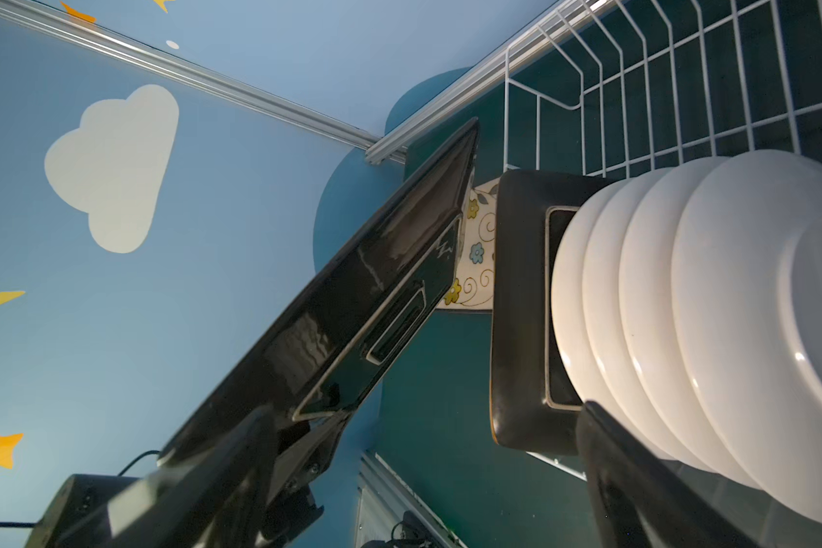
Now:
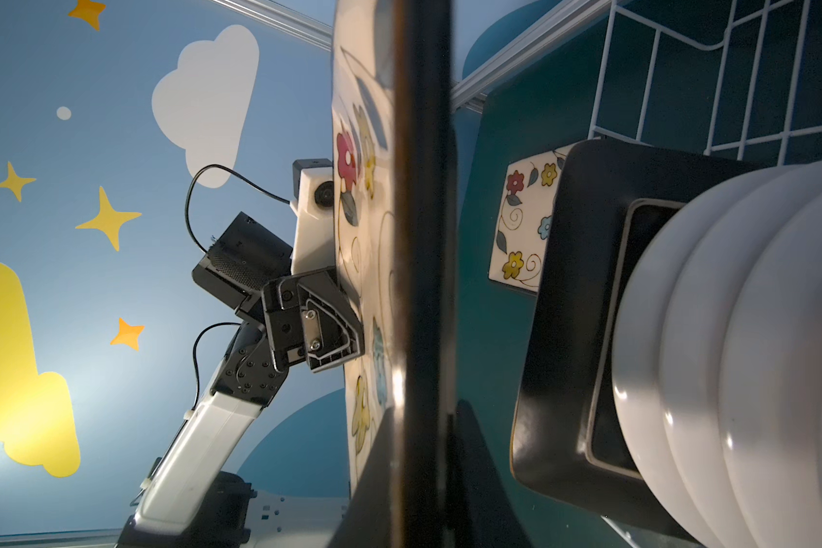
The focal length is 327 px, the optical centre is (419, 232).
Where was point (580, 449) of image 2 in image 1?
[544, 401]
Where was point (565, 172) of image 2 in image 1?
[500, 194]
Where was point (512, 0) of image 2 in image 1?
[425, 71]
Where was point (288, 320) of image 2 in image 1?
moved
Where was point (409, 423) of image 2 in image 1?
moved
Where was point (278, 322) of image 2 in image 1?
moved
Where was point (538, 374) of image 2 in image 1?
[506, 348]
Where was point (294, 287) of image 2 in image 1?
moved
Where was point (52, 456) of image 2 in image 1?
out of view
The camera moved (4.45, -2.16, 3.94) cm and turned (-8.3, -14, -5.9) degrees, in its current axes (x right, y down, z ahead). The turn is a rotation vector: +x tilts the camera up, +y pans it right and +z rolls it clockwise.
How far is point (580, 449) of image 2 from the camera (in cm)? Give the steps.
Match in image 1: (544, 401)
Lens distortion: small, but non-square pixels can throw off triangulation
Depth: about 18.0 cm
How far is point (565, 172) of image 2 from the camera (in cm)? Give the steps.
Match in image 1: (500, 194)
Lens distortion: small
Corrected for the turn = (500, 194) rotated by (8.3, 14, 5.9) degrees = (603, 152)
Disparity in x = 603 - 565 = 38 px
Pixels from centre = 603 - 419 = 184 px
Depth = (focal length * move right - pixels from centre * move ahead) / disparity = (327 * 4.45 - 184 * 3.94) / 38 = (1455.15 - 724.96) / 38 = 730.19 / 38 = 19.2 cm
